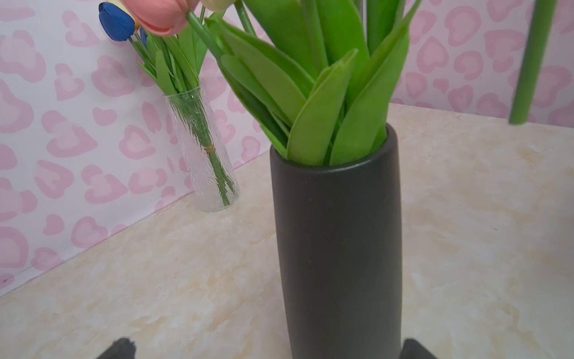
Given the dark vase and the spot at pixel (x=136, y=86), return the one farther from the camera. Answer in a sentence.
Of the dark vase and the spot at pixel (x=136, y=86), the more remote from the camera is the spot at pixel (x=136, y=86).
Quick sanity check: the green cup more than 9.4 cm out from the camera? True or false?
I can't find the green cup in this picture.
